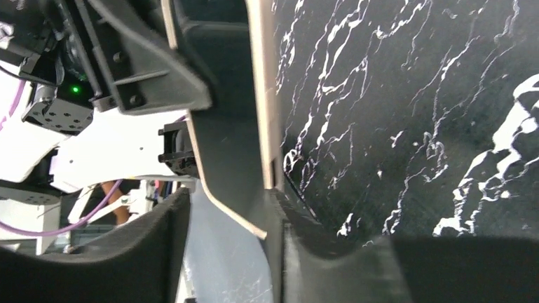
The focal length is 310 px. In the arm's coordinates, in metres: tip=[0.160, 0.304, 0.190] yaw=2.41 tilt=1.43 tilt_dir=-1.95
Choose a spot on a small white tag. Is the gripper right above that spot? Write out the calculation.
Small white tag: pixel (1, 30)
Spot straight below the gripper: (453, 210)
Gap right in the image ~ -0.105 m
Gap up in the image ~ 0.135 m
Image right, in the arm's axes = (cos(yaw), sin(yaw)) = (cos(2.41), sin(2.41)) = (-0.744, 0.668)
Image up, in the arm's axes = (-sin(yaw), cos(yaw)) = (-0.668, -0.744)
Move = gap right * image right + gap up * image up = -0.105 * (-0.744, 0.668) + 0.135 * (-0.668, -0.744) = (-0.012, -0.171) m
New position = tip + move = (0.160, 0.304) + (-0.012, -0.171) = (0.148, 0.133) m
Length of the move = sqrt((-0.012)**2 + (-0.171)**2) = 0.171 m
Lined up (within 0.02 m)? 0.171 >= 0.02, so no
